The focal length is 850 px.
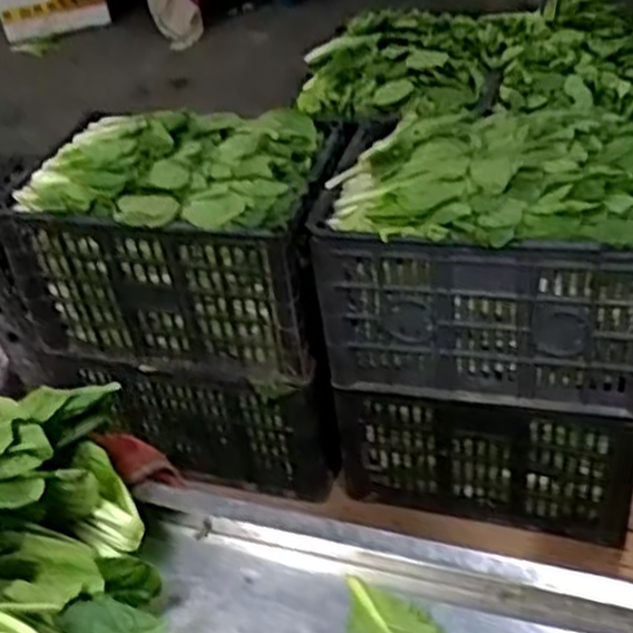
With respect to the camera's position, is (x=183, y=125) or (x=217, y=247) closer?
(x=217, y=247)

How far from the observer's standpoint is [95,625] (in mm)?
503

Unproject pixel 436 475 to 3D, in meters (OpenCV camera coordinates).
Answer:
(0.199, 0.264, 1.408)

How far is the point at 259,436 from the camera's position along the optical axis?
4.737 ft

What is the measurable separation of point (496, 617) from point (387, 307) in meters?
0.673

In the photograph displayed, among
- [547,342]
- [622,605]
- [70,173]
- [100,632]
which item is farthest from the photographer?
[70,173]

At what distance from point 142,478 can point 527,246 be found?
603 millimetres

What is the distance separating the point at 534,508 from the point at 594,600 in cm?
84.7

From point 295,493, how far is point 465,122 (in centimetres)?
70.3

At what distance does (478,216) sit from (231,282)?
14.92 inches

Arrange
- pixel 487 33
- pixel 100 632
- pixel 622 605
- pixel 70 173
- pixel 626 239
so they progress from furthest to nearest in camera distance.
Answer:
pixel 487 33 > pixel 70 173 > pixel 626 239 > pixel 622 605 > pixel 100 632

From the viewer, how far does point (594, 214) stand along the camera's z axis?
1069mm

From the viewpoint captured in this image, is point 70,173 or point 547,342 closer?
point 547,342

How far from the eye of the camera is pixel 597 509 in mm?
1340

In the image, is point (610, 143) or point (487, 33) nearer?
point (610, 143)

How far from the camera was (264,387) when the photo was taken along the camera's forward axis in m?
1.337

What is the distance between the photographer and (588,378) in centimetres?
117.9

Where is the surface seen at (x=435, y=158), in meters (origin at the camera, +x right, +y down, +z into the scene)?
(0.166, -0.221, 1.191)

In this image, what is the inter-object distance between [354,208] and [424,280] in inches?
5.47

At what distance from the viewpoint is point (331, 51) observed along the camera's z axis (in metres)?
1.523

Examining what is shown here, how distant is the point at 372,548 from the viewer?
608 mm

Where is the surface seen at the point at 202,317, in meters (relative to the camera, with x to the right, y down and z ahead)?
(-0.175, 0.001, 1.315)

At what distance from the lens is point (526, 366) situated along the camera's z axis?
120.0cm
